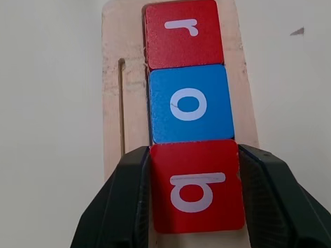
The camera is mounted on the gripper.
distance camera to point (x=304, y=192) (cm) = 6.9
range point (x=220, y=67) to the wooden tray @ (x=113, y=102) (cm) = 4.5
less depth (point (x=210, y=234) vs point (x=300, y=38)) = point (x=210, y=234)
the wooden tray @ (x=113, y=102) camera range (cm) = 11.2
